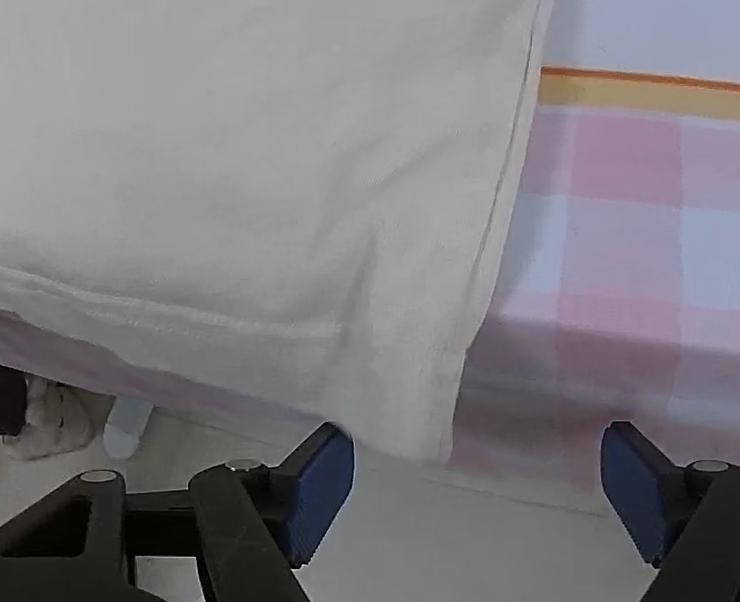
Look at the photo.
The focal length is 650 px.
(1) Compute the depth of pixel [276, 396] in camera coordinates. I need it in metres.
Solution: The depth is 0.16 m.
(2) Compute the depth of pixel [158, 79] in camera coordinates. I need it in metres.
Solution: The depth is 0.21 m.
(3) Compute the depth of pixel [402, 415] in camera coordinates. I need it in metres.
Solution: The depth is 0.14 m.
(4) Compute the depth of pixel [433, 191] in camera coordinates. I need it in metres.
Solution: The depth is 0.15 m.
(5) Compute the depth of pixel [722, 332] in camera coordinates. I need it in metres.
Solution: The depth is 0.12 m.
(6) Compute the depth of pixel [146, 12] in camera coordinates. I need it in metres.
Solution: The depth is 0.23 m.
